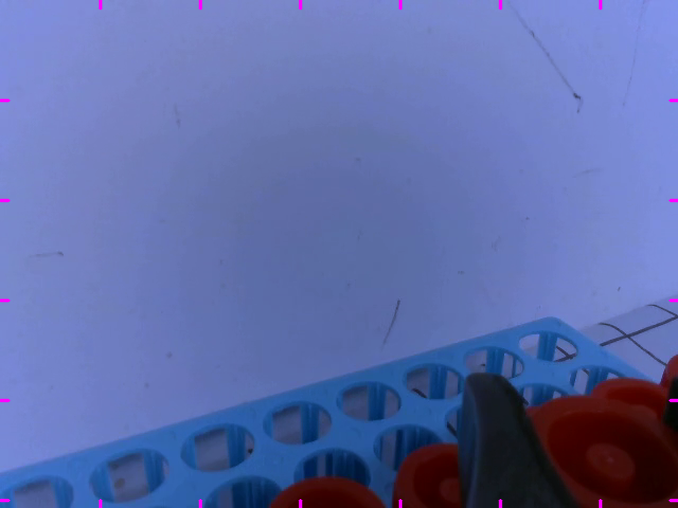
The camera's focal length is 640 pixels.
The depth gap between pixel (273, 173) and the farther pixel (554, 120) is 6 cm.
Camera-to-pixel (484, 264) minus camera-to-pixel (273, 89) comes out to 9 cm.
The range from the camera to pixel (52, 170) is 23 cm.
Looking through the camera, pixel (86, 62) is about 22 cm away.
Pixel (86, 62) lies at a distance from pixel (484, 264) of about 22 cm.
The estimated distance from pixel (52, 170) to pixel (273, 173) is 8 cm.
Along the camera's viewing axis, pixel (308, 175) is 27 cm out.
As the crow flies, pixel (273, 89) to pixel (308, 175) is 4 cm.
